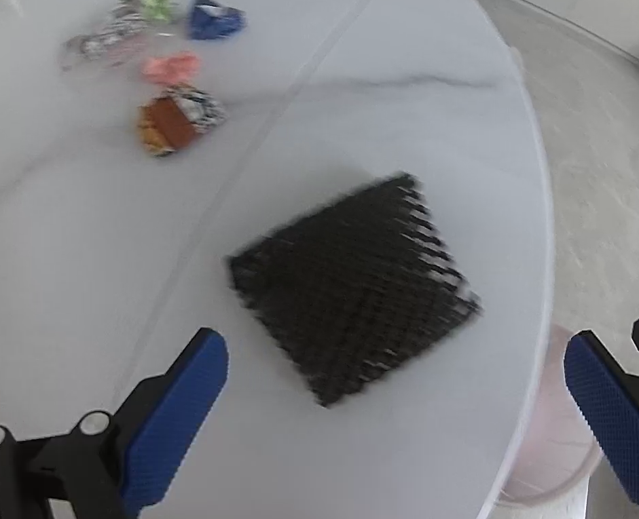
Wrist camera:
1. How far away from the viewer does pixel (614,39) sit? Report lengths in mm. No need to be exact.
1457
2. How far away from the viewer does pixel (474,477) sit? Report lengths in mm. No need to be exact.
224
3. How far away from the viewer does pixel (322,85) sit? Report lengths in mm. No need to be exact.
331
4. How far away from the viewer does pixel (67,87) sit? Report lengths in mm. No need to be exact.
328
5. How far away from the viewer does pixel (171,325) sit? Report lengths in mm. No need to be exact.
256
